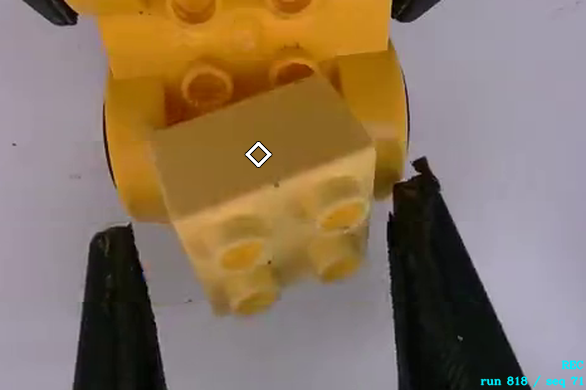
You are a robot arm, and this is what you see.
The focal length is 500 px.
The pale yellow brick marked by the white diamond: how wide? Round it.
Approx. 3 centimetres

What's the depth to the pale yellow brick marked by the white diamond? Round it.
Approx. 8 centimetres

